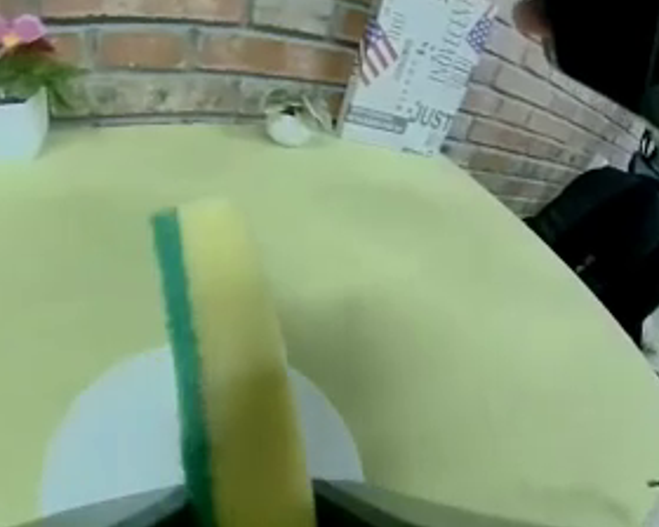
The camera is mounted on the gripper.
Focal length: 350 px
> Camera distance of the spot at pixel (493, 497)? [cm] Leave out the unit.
19.2
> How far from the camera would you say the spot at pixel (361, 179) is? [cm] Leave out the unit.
45.2
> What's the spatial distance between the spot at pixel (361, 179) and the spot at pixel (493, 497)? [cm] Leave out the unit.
36.2
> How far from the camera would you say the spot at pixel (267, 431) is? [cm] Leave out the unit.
8.2
